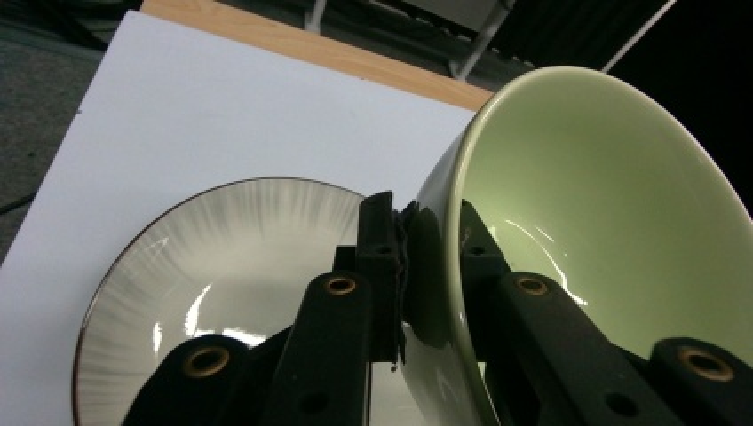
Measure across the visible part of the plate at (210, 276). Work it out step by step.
Actual size ~ 15.2 cm
Edges: (75, 355), (358, 195)
Apparent size = sqrt((358 - 75)**2 + (355 - 195)**2) = 325 px
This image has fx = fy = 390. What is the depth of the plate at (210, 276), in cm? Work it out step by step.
Distance from the camera = focal length * actual size / apparent size = 390 * 15.2 / 325 = 18.2 cm
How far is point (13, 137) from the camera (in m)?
0.841
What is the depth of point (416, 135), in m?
0.358
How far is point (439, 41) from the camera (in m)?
2.096
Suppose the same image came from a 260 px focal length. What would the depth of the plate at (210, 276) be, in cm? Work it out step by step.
Distance from the camera = focal length * actual size / apparent size = 260 * 15.2 / 325 = 12.2 cm
